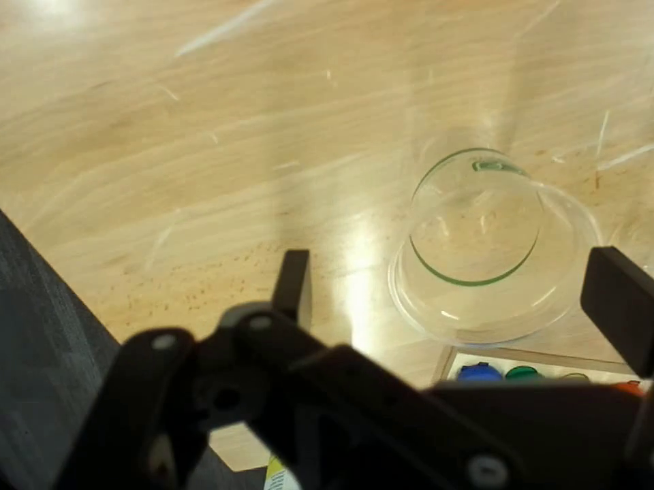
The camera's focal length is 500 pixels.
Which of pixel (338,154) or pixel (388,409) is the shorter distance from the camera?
Between pixel (338,154) and pixel (388,409), the one more in the foreground is pixel (388,409).

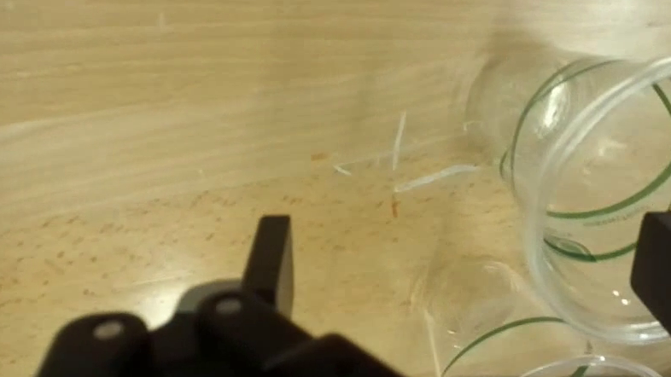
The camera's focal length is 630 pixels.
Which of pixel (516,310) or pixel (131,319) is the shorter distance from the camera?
Between pixel (516,310) and pixel (131,319), the one more in the foreground is pixel (131,319).

